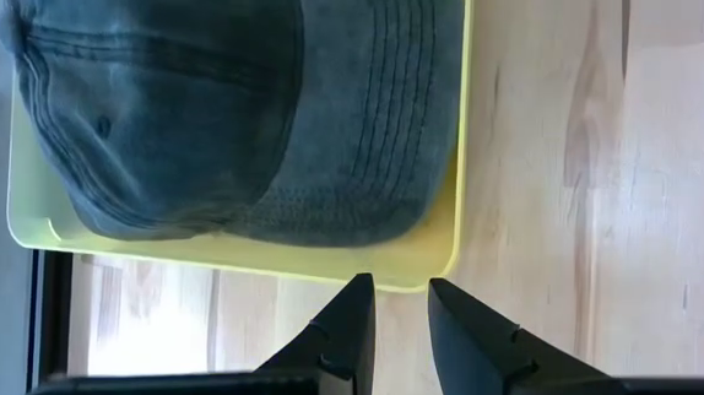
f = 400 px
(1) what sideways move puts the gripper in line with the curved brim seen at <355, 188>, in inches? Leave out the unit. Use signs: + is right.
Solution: -0.7
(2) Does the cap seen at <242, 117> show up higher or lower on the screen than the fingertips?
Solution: higher
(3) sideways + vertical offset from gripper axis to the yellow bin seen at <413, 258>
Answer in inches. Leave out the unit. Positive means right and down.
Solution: +0.5, +1.2
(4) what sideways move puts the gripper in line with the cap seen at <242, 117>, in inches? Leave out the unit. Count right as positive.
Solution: -2.7
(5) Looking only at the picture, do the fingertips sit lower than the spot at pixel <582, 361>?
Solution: no
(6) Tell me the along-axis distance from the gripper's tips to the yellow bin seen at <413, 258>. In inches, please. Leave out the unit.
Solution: 3.6
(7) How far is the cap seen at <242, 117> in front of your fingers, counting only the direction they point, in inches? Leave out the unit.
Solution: 3.4
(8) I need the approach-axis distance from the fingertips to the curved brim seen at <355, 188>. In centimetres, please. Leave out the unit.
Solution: 9.3
